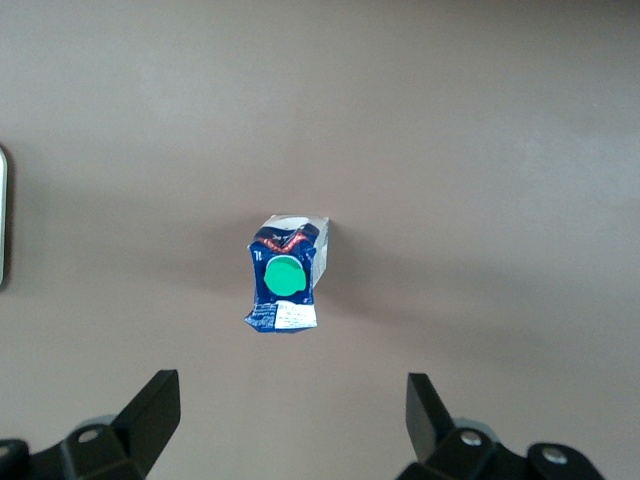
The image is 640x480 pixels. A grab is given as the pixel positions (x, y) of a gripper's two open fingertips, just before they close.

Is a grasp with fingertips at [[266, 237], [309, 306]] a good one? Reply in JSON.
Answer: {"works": false, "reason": "too_narrow"}

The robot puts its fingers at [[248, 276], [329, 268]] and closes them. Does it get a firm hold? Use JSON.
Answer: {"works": true}

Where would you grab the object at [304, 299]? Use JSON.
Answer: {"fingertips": [[247, 278], [327, 277]]}

